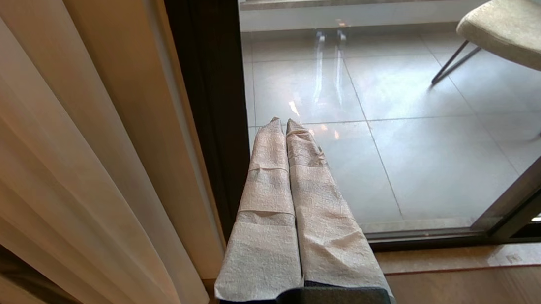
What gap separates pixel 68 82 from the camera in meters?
0.363

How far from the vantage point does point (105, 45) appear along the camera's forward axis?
40.0 centimetres

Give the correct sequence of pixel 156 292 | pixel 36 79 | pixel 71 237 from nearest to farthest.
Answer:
1. pixel 36 79
2. pixel 71 237
3. pixel 156 292

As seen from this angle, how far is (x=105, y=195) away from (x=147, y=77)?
17.9 cm

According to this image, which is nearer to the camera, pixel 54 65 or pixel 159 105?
pixel 54 65

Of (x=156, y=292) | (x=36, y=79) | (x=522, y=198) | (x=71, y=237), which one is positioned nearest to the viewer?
(x=36, y=79)

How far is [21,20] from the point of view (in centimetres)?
30.4

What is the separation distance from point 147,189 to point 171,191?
0.324 ft

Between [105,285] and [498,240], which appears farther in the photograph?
[498,240]

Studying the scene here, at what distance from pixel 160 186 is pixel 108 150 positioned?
0.190 metres

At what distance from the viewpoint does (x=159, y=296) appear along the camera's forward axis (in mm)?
696

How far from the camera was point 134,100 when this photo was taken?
0.466 meters

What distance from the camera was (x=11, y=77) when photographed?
12.32 inches

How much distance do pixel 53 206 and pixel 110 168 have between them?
0.087 meters

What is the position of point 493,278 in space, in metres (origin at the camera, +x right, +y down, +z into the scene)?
(0.729, 0.415, 1.076)

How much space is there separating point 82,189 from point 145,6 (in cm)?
25.8

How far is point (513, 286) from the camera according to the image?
41.78 inches

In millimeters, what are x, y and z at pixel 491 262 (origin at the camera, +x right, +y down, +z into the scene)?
(744, 374, 1108)

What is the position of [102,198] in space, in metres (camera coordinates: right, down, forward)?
(-0.244, 0.068, 0.451)

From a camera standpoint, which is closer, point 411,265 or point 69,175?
point 69,175

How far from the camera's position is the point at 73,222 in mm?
448

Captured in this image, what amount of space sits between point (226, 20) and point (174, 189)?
13.01 inches

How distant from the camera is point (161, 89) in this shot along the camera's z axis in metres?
0.456
